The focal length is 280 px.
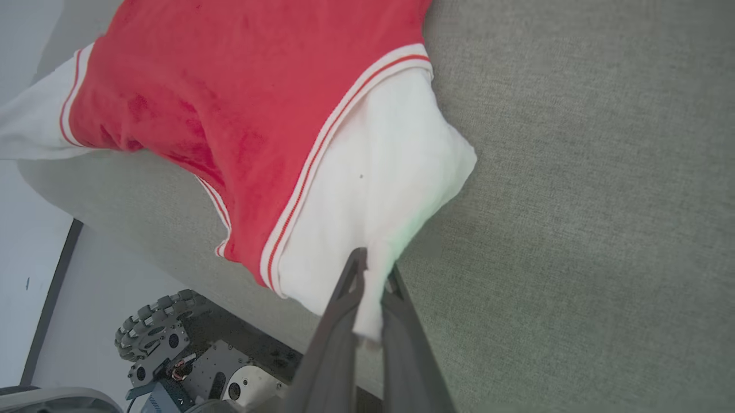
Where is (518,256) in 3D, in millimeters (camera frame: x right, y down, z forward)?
(81, 27, 151)

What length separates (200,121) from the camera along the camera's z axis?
19.9 cm

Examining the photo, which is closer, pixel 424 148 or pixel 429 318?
pixel 424 148

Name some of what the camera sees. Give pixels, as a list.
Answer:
- dark strip [55, 287]
- pale grey floor [115, 270]

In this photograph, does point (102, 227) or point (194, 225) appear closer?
point (194, 225)

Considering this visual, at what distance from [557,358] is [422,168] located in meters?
0.118

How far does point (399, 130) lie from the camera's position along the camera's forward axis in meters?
0.142

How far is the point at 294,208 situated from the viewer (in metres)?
0.154

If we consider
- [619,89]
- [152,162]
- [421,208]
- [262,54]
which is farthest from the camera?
[152,162]

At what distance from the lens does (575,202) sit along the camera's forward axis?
0.146 metres

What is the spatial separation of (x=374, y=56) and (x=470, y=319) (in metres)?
0.158

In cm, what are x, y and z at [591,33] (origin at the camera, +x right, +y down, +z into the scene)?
(12.6, -9.7, 15.3)

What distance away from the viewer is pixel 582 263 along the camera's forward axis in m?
0.142

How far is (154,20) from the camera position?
24.5cm

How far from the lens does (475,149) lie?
16.3 centimetres

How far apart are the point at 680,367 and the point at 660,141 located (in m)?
0.109

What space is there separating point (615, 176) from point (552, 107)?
48 millimetres

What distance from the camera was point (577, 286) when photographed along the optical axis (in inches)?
5.57
